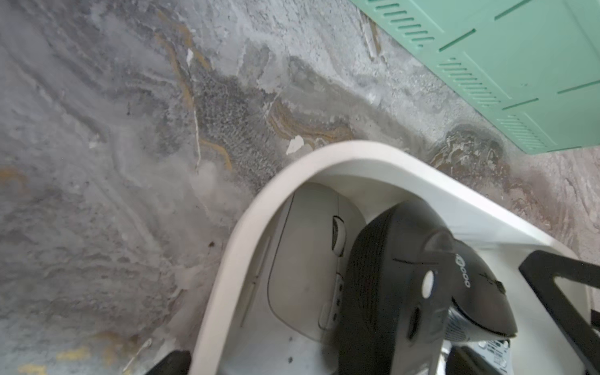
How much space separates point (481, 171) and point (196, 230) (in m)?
0.22

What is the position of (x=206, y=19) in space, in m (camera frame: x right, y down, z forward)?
(-0.043, -0.074, 0.136)

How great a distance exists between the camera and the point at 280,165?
0.485 ft

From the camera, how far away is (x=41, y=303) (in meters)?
0.11

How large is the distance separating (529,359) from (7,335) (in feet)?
0.94

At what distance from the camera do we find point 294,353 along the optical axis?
0.10 m

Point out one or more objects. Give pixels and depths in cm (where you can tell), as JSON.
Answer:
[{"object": "white mouse", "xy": [303, 270]}, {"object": "black mouse", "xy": [391, 312], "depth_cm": 8.9}]

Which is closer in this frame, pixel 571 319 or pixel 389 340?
pixel 389 340

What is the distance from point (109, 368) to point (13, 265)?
0.05 m

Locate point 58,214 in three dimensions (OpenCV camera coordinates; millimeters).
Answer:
(-92, 10, 111)

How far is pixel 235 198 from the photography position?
138 millimetres

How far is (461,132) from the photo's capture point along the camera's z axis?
0.21 meters

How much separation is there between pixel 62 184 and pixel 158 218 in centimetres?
3.5

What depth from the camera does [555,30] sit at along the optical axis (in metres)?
0.13

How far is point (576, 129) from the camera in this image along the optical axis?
19.3cm

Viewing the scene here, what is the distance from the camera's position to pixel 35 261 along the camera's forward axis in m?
0.11

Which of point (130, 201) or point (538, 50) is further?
point (538, 50)
